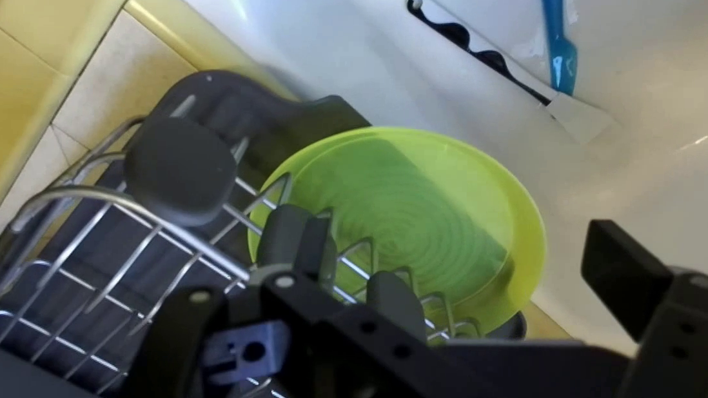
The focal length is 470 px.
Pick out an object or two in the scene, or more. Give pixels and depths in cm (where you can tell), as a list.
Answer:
- yellow lid (453, 211): 29.1 cm
- counter (131, 56): 29.2 cm
- white sink (692, 51): 40.6 cm
- wire dish rack (118, 264)

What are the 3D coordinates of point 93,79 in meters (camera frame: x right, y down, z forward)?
(-0.166, -0.076, 0.306)

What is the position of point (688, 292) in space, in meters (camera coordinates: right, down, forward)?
(0.079, 0.022, 0.110)

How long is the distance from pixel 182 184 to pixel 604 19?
38.9cm

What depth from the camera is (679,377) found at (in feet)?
0.251

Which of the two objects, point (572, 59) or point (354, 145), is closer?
point (354, 145)

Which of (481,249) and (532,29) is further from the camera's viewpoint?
(532,29)

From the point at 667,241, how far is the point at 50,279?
523 millimetres

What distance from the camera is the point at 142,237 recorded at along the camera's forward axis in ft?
1.050

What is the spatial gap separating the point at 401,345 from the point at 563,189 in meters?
0.469

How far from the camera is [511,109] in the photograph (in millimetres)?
458

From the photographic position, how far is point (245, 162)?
0.290m

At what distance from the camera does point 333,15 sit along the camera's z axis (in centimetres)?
41.9

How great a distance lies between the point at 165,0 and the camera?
0.279 m

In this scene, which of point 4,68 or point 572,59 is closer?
point 4,68

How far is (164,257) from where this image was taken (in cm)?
32.8

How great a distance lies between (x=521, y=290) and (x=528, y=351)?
0.710 ft

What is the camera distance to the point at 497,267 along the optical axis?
30.6 cm
